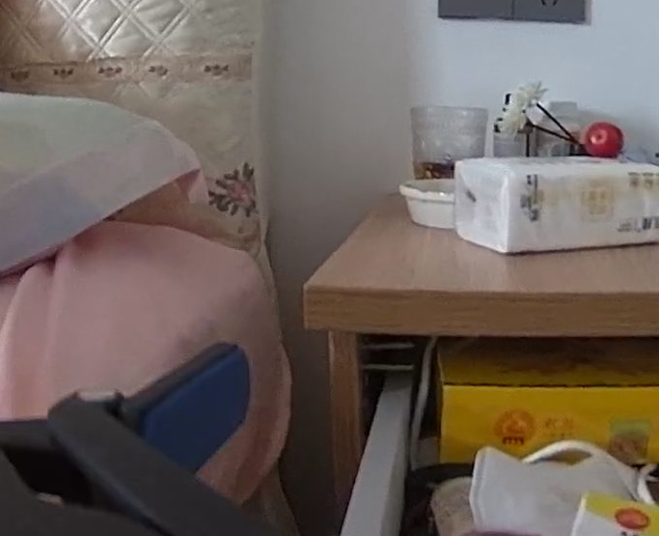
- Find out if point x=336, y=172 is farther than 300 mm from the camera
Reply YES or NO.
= YES
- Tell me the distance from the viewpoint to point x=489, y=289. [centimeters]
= 36.7
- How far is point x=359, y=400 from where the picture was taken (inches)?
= 16.4
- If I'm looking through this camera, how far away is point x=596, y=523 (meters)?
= 0.271
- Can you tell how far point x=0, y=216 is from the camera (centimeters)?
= 41.9
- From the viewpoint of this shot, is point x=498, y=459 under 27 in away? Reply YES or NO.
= YES
